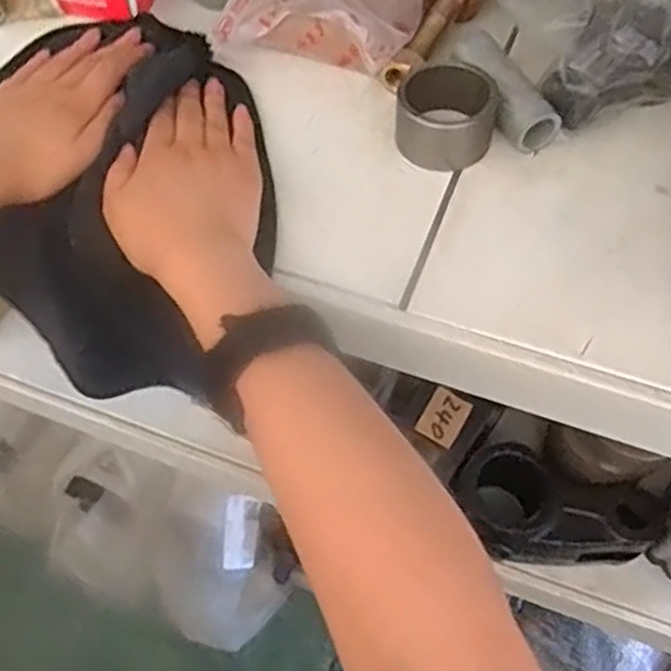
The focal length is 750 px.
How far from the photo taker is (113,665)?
141.4cm

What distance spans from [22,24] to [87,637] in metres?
1.232

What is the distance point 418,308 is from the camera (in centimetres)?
40.3

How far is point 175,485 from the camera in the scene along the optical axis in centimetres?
97.5

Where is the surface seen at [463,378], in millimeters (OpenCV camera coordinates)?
(66, 22, 390)

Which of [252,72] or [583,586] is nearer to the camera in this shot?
[252,72]

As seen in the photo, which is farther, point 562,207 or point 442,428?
point 442,428

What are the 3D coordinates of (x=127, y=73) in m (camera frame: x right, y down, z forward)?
(-0.134, -0.168, 0.477)

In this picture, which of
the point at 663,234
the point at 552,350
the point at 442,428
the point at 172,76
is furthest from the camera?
the point at 442,428

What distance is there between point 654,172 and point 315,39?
230 millimetres

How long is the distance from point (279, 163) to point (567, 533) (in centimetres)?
39.2

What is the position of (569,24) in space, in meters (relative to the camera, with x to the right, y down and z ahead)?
(0.145, -0.192, 0.460)

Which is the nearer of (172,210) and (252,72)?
(172,210)

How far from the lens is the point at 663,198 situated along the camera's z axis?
0.439 meters

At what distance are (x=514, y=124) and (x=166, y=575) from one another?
2.503ft

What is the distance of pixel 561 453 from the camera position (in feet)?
2.233

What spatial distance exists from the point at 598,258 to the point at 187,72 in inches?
10.90

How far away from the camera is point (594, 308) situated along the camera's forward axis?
15.85 inches

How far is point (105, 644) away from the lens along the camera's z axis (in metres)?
1.429

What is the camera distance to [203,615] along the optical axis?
3.161 ft

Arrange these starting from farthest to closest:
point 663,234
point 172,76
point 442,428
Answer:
point 442,428, point 172,76, point 663,234

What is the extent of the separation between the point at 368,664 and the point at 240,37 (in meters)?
0.400

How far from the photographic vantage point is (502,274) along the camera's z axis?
0.414m
